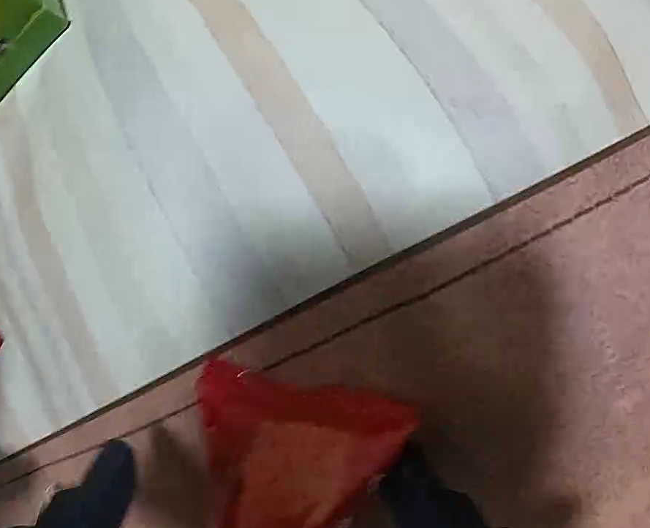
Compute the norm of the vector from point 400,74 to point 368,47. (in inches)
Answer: 0.5 inches
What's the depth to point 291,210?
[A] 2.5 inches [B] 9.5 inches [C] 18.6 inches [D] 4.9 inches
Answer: D
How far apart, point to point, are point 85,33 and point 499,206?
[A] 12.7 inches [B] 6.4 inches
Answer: B
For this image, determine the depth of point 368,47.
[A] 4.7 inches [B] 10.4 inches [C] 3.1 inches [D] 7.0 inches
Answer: A
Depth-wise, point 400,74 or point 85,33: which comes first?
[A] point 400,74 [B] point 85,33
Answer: A
